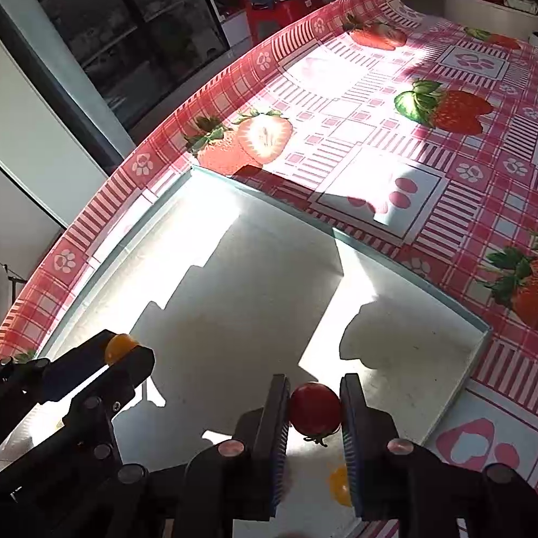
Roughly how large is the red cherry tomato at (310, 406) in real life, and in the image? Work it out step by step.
True size ≈ 2.1 cm
Edge pixels: (293, 390), (335, 431)
Size in the image = sqrt((335 - 293)^2 + (431 - 390)^2) = 59 px
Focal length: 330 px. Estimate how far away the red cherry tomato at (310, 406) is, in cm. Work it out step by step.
Distance from the camera = focal length * true size / size in the image = 330 * 2.1 / 59 = 11.7 cm
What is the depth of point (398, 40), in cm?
30.4
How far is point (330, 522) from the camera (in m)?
0.133
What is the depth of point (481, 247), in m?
0.178
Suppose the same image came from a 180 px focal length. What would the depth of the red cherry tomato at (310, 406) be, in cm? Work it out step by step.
Distance from the camera = focal length * true size / size in the image = 180 * 2.1 / 59 = 6.4 cm
